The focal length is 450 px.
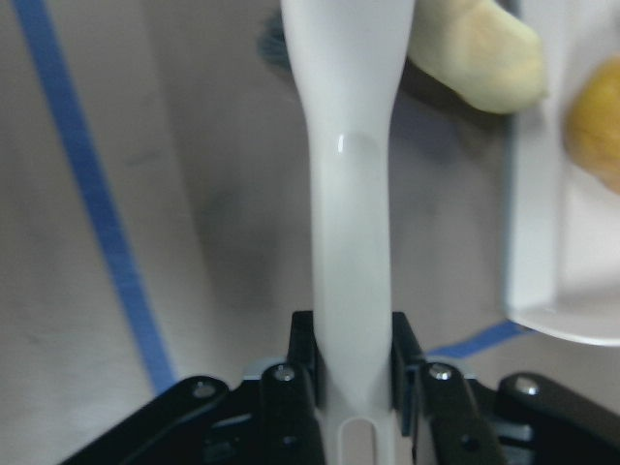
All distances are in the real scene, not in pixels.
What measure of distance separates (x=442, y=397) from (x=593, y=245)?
18.4 centimetres

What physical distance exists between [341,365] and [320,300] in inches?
0.78

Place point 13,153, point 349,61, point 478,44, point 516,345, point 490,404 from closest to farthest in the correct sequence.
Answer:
1. point 490,404
2. point 349,61
3. point 13,153
4. point 478,44
5. point 516,345

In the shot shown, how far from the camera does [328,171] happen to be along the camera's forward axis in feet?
0.441

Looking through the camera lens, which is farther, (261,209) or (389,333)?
(261,209)

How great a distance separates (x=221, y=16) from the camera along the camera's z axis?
171 millimetres

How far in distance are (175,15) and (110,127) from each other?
48 mm

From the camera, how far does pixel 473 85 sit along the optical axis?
7.74 inches

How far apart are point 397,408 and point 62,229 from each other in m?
0.133

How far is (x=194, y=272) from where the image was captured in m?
0.181

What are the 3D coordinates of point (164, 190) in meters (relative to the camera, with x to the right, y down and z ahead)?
(-0.059, -0.016, 0.174)

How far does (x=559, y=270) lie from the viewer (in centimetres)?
23.3

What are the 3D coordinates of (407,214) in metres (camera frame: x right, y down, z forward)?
(0.040, -0.007, 0.204)

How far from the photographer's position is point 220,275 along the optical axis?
0.605ft

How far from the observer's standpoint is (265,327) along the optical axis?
193 mm

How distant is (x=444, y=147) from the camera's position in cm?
20.5

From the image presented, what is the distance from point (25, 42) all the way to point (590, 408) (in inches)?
7.82

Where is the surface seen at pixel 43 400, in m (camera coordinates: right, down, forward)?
(-0.104, 0.064, 0.171)

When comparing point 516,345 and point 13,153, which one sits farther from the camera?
point 516,345

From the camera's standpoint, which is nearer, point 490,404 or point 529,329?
point 490,404

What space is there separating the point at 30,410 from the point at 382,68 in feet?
0.577

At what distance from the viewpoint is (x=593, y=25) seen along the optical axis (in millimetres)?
220

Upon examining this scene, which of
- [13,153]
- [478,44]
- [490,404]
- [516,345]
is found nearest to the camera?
[490,404]
